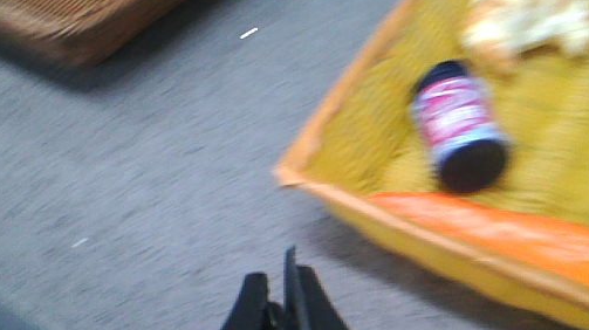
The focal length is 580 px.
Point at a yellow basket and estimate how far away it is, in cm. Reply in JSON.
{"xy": [572, 112], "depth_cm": 42.8}
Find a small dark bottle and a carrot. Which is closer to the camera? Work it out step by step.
Small dark bottle: pixel (467, 146), depth ≈ 34.0 cm
Carrot: pixel (563, 247), depth ≈ 29.8 cm
Comparison: 29.8 < 34.0
Closer: carrot
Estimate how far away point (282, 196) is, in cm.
38.3
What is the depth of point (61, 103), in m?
0.449
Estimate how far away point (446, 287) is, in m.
0.335
